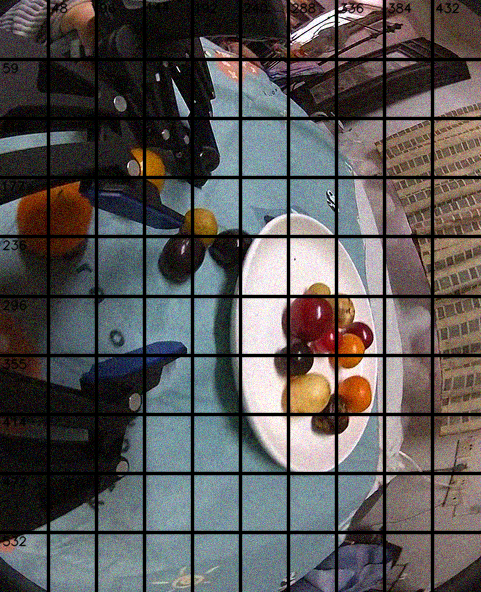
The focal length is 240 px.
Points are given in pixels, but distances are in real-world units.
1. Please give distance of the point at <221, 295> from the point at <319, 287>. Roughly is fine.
I'd say 108 millimeters.
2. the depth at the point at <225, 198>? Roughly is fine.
The point at <225, 198> sits about 205 millimeters away.
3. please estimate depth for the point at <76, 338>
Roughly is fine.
About 103 millimeters from the camera.
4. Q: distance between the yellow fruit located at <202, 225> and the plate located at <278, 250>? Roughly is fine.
Roughly 92 millimeters.
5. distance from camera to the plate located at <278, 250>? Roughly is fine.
Somewhere near 226 millimeters.
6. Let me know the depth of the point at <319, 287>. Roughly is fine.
Maybe 232 millimeters.
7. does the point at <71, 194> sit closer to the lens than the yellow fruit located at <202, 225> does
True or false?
true
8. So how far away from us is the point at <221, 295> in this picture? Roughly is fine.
Looks like 177 millimeters.
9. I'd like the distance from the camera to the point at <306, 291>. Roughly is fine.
It's roughly 240 millimeters from the lens.
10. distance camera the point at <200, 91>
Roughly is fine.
145 millimeters or so.
